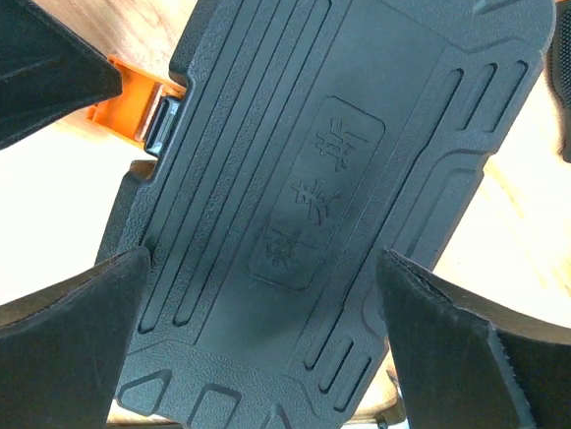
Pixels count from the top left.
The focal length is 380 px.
[request] Report the depth value at the surface at x=33, y=320. I need it in cm. Roughly is fine.
[reply] 8 cm.
[request] Estimate how far from the lens the surface at x=492, y=292 is. I need it in cm. Roughly is fine.
[reply] 26 cm.
[request] i need the depth for the surface at x=478, y=39
I need it in cm. Roughly is fine.
[reply] 15 cm.
[request] Find the distance between the surface at x=70, y=405 and the camera. I need it in cm. Roughly is fine.
[reply] 9 cm.
[request] Is the surface at x=498, y=418 nearer than 10 cm to the camera or not? Write 1 for yes and 0 for no.
[reply] 1
[request] Can you estimate how far the surface at x=492, y=292 is from the surface at x=256, y=353 (cm)? Roughly is fine.
[reply] 18 cm.
[request] is the camera less than 9.8 cm away from the surface at x=256, y=353
Write 1 for yes and 0 for no.
[reply] 0
[request] what depth is the surface at x=536, y=8 at
I need it in cm. Roughly is fine.
[reply] 15 cm.
